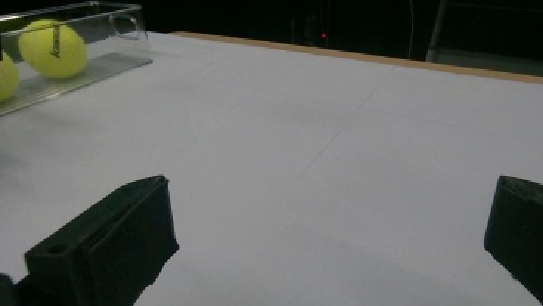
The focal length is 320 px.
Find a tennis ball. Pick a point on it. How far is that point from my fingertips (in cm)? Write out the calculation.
Where the fingertips would meet: pixel (327, 201), depth ≈ 11.2 cm
Tennis ball: pixel (53, 51), depth ≈ 35.7 cm
Forward = object depth - fingertip depth = 35.7 - 11.2 = 24.5 cm
Right of the fingertips ≈ -28.7 cm
Down from the fingertips ≈ -15.1 cm
Straight-line distance = sqrt(forward^2 + right^2 + down^2) = sqrt(24.5^2 + (-28.7)^2 + (-15.1)^2) = 40.6 cm
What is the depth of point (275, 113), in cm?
31.9
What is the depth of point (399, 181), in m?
0.229
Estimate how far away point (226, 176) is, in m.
0.236
